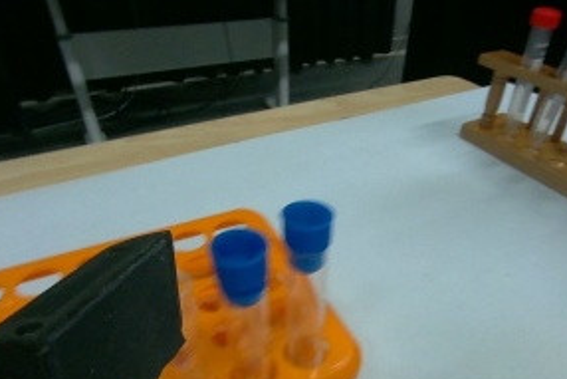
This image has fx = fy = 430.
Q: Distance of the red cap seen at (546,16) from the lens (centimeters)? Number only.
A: 34.5
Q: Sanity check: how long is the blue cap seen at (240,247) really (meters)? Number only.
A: 0.022
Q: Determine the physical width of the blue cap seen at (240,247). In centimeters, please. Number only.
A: 1.3
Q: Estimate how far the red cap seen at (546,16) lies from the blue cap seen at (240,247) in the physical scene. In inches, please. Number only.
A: 13.5
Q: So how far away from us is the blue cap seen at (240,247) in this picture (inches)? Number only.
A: 4.8
